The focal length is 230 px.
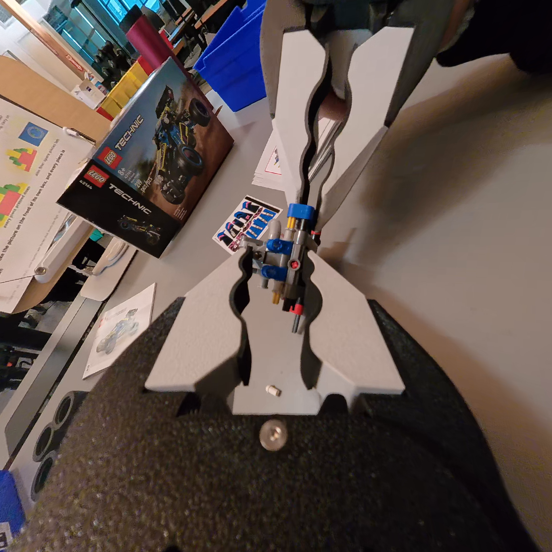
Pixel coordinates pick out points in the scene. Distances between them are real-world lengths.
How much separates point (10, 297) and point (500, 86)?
0.587m

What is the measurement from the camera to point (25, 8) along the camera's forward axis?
431.4cm

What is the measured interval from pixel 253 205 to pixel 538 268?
0.267 m

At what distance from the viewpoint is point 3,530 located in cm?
24.3

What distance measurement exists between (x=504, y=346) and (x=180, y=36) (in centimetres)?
515.7

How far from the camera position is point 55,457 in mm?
251

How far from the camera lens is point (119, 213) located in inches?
12.75

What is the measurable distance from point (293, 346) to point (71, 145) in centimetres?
46.2

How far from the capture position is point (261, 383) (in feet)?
0.612

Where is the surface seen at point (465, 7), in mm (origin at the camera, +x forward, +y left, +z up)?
(130, -107, 151)

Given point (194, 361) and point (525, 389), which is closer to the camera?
point (194, 361)

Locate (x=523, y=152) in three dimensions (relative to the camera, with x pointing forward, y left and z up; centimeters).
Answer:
(16.0, -17.1, 8.5)

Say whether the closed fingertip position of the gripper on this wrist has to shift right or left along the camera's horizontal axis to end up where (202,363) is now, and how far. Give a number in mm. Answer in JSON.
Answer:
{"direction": "left", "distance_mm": 22}

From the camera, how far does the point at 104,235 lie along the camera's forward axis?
2630 mm

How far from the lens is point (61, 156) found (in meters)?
0.357

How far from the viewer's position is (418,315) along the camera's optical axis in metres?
0.150

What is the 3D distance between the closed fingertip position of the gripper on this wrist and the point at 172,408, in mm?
109

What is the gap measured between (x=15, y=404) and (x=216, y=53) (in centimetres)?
73.2

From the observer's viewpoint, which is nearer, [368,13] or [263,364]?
[368,13]

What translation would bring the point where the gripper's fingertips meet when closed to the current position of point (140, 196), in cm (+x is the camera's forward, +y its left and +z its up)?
(18.4, 19.7, 10.2)

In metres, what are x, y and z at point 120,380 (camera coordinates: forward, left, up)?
(0.064, 0.043, -0.029)

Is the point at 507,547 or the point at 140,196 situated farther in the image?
the point at 140,196

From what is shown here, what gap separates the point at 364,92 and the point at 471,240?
115 millimetres

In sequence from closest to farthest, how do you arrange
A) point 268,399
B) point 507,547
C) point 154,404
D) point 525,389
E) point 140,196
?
point 507,547 < point 154,404 < point 525,389 < point 268,399 < point 140,196

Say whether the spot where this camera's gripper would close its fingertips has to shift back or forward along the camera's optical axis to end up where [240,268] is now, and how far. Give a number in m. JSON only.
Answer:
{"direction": "back", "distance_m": 0.038}

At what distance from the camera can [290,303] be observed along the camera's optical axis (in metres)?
0.140

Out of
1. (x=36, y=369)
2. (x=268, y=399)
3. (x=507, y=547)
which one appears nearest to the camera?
(x=507, y=547)
